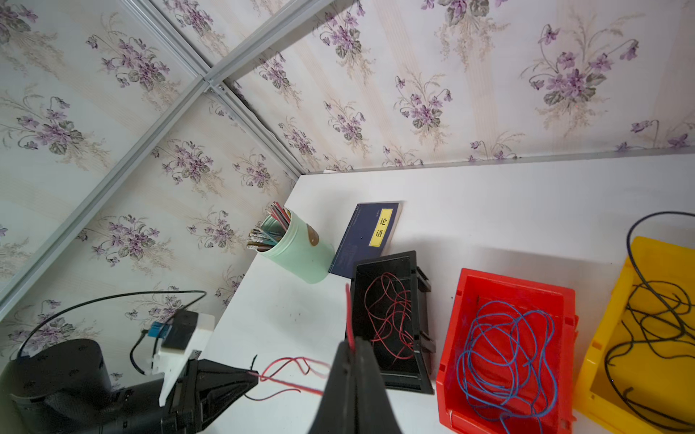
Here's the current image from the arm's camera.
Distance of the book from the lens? 563 millimetres
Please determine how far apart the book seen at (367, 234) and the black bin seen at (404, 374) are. 280 millimetres
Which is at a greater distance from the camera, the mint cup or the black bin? the mint cup
